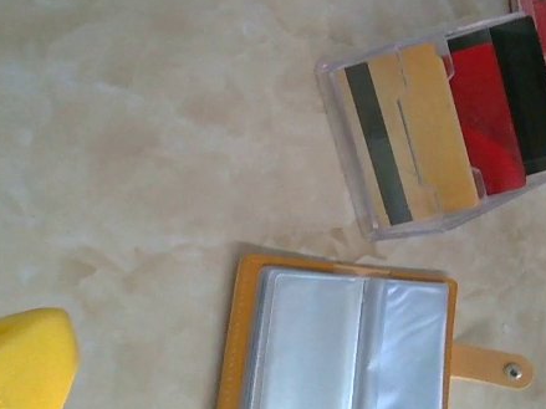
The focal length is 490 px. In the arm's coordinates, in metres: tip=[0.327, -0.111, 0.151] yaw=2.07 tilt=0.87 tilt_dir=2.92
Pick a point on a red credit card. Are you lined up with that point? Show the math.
Red credit card: at (476, 82)
Spot straight below the gripper: (112, 281)
Error right in the image ≈ 0.173 m
Error up in the image ≈ 0.105 m
Image right, in the arm's axes = (cos(yaw), sin(yaw)) = (cos(2.07), sin(2.07)) = (-0.479, 0.878)
Image up, in the arm's axes = (-sin(yaw), cos(yaw)) = (-0.878, -0.479)
Move = error right × image right + error up × image up = 0.173 × (-0.479, 0.878) + 0.105 × (-0.878, -0.479) = (-0.175, 0.102) m
Goal = tip + move = (0.327, -0.111) + (-0.175, 0.102) = (0.152, -0.009) m
Distance to move = √((-0.175)² + 0.102²) = 0.203 m
Lined up (within 0.02 m)? 0.203 ≥ 0.02, so no
